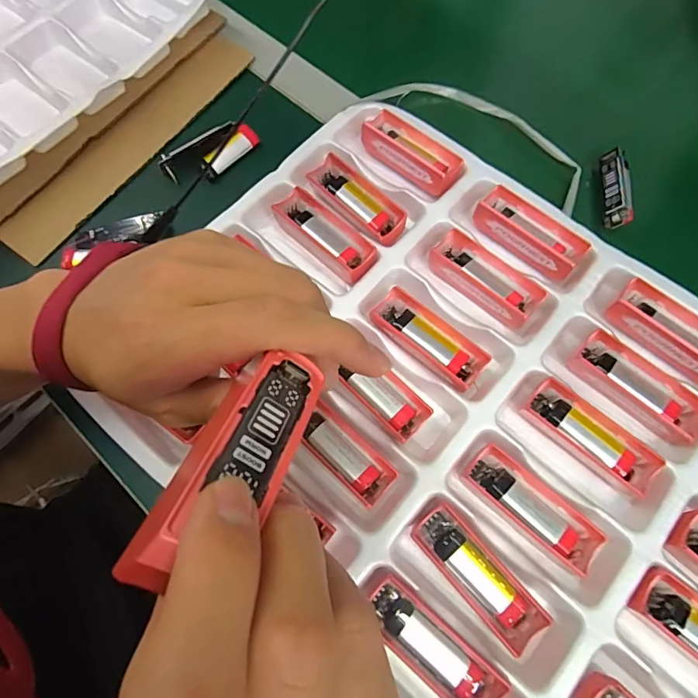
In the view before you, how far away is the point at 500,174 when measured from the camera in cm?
34.0

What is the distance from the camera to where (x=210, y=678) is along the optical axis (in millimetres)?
77

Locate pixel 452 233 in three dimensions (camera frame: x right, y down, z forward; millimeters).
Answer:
(72, -81, 319)

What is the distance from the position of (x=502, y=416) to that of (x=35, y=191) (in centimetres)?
39.3

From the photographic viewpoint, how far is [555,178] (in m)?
0.376

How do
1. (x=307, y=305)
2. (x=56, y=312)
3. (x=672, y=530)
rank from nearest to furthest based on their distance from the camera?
1. (x=307, y=305)
2. (x=56, y=312)
3. (x=672, y=530)

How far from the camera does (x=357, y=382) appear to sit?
0.289 metres

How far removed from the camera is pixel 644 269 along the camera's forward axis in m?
0.305

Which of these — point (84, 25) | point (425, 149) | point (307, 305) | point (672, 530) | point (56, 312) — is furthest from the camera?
point (84, 25)

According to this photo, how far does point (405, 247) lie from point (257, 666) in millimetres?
275

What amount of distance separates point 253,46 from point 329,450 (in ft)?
1.254

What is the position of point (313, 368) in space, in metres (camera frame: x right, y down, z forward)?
(-0.012, 0.006, 0.152)

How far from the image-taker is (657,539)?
253mm

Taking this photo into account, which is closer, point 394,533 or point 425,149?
point 394,533

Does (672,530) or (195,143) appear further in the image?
(195,143)

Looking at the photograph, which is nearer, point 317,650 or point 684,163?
point 317,650

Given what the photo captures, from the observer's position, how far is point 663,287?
302 mm

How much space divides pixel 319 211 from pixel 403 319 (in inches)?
4.11

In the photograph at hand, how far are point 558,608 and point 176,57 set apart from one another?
1.631ft

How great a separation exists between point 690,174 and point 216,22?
0.864m

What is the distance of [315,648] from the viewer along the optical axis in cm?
8.8

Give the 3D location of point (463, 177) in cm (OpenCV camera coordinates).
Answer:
(8.5, -12.8, 33.9)

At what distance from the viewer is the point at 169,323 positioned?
0.492ft
